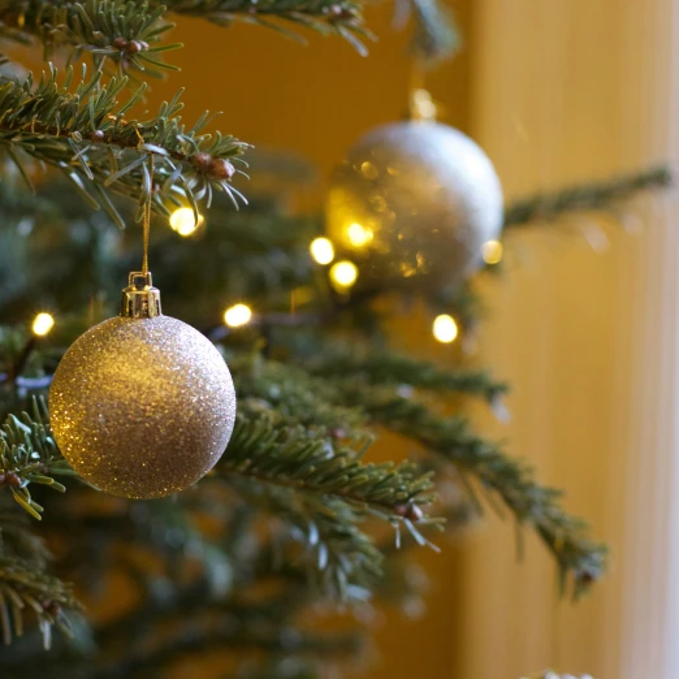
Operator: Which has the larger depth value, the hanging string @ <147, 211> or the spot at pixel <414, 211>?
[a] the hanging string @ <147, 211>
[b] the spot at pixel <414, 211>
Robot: b
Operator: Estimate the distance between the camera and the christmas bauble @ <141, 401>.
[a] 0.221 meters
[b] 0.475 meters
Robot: b
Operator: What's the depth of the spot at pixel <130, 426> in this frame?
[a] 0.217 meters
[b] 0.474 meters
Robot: b
